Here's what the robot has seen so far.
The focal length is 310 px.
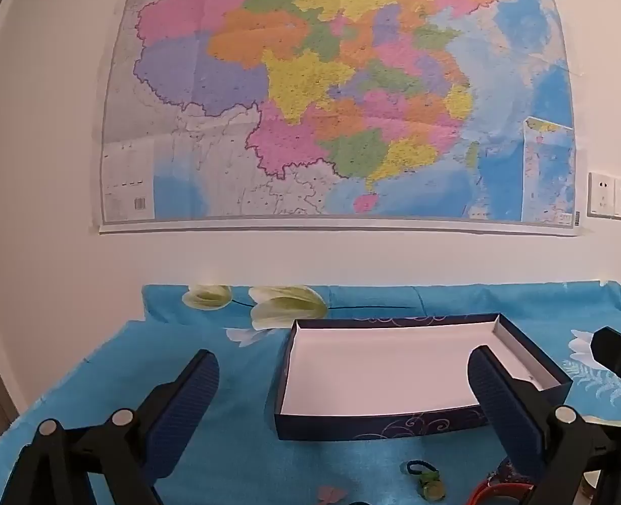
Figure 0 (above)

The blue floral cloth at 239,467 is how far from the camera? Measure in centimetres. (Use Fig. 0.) 20 cm
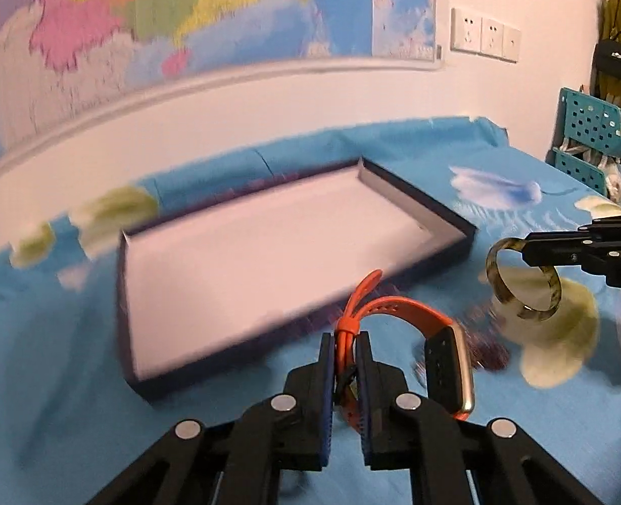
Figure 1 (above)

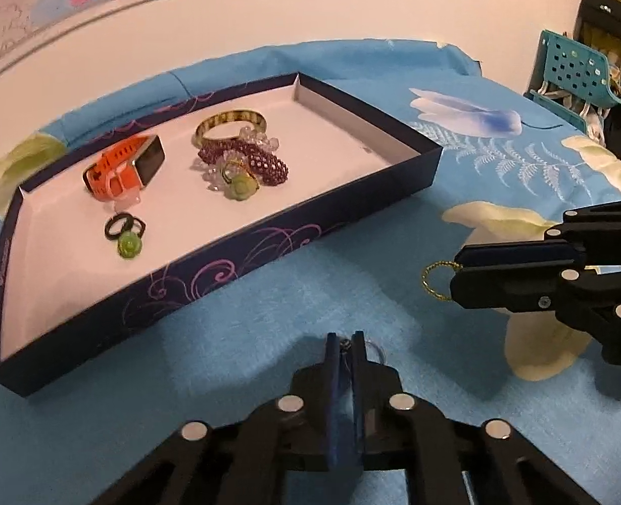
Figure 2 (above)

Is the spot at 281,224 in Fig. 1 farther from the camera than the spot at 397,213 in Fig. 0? nope
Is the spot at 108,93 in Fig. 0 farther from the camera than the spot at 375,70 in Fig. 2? yep
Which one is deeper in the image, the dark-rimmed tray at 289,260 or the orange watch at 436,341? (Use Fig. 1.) the dark-rimmed tray
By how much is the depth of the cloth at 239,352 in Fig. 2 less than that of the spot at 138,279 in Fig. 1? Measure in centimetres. 14 cm
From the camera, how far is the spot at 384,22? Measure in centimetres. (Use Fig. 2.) 37 cm
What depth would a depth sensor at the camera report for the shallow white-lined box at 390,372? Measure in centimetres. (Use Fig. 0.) 32 cm
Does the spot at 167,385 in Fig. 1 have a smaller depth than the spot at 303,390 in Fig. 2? nope
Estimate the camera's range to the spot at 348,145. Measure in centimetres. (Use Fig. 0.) 45 cm
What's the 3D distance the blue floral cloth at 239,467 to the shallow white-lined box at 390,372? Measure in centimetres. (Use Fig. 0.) 20 cm
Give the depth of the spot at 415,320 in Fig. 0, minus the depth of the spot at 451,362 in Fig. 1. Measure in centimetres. 29 cm
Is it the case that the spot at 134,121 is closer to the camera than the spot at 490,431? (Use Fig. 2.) nope
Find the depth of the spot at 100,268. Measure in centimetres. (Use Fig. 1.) 28 cm
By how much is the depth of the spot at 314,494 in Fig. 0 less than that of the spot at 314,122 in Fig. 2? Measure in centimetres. 9 cm
